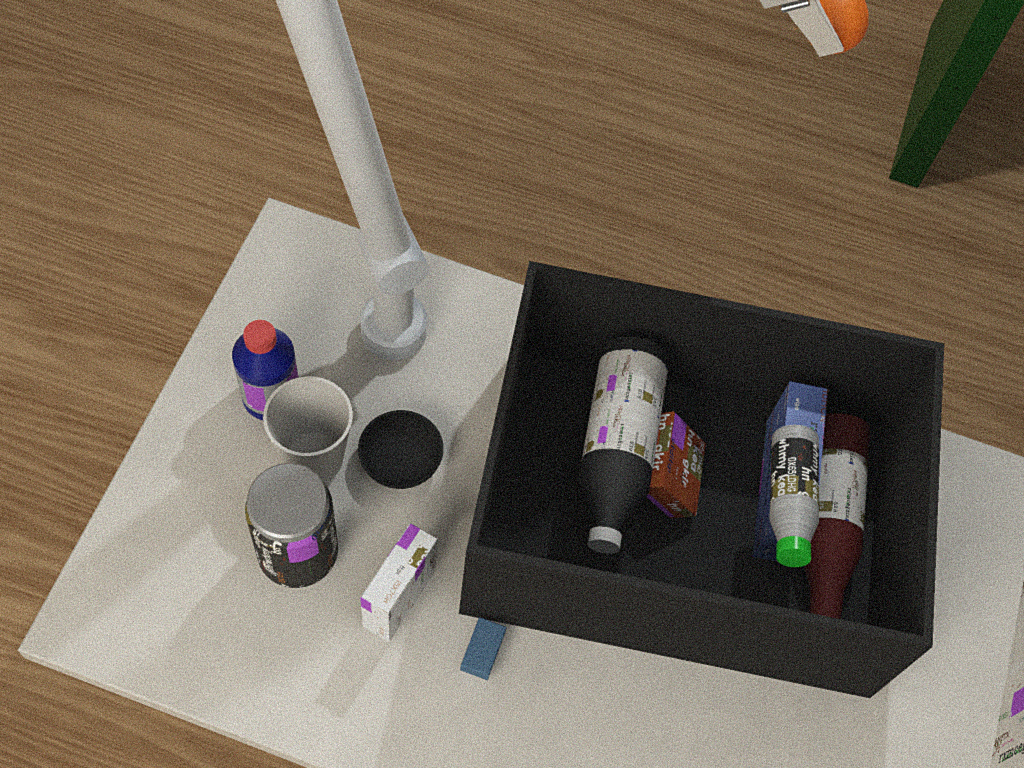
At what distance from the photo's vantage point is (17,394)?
2.12m

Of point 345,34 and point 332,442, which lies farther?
point 332,442

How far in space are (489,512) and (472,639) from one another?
0.14 m

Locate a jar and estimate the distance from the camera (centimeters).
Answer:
(292,525), 116.5 centimeters

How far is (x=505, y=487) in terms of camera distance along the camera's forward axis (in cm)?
133.7

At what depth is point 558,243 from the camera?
2.33 meters

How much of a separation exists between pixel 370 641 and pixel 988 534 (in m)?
0.63

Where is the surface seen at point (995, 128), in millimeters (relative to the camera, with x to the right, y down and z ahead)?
(918, -485, 2524)

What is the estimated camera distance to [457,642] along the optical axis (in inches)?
49.69

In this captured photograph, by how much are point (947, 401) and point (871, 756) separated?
1122 millimetres

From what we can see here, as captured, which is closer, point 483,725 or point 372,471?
point 483,725

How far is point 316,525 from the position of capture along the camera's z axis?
3.834ft

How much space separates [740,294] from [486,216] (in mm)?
465

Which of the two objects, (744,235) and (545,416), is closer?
(545,416)

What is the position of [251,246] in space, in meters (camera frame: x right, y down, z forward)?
(-0.284, -0.150, 1.450)

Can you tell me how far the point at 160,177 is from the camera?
233.5 cm

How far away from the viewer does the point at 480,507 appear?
3.756 feet

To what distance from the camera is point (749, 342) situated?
1304mm
